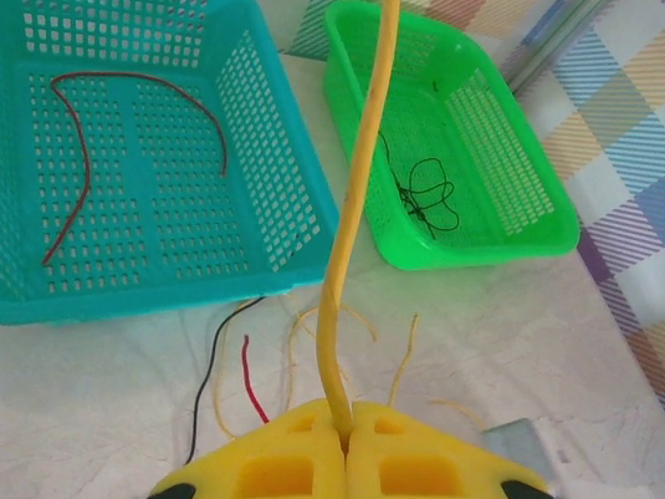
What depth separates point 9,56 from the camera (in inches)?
17.87

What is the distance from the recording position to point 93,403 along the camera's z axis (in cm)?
36.0

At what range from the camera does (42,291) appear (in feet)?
1.24

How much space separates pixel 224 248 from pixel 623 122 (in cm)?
62.6

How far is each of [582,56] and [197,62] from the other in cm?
60.7

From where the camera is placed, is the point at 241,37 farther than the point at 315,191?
Yes

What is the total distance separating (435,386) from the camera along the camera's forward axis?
0.49 metres

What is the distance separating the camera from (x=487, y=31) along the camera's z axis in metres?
0.76

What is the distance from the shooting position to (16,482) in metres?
0.32

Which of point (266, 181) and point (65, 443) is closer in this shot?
point (65, 443)

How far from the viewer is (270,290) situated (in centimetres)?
34.6

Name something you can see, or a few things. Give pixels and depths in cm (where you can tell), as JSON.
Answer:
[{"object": "teal basket", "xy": [286, 195], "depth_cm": 44.6}, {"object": "yellow cable", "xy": [357, 195]}]

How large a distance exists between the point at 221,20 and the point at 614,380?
632 millimetres

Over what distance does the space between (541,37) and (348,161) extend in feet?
1.49

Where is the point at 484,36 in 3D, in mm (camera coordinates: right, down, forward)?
(243, -341, 770)

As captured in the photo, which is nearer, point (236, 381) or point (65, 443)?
point (65, 443)

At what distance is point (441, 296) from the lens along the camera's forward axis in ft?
1.82

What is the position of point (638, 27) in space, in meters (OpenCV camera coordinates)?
(0.446, -0.323, 0.693)
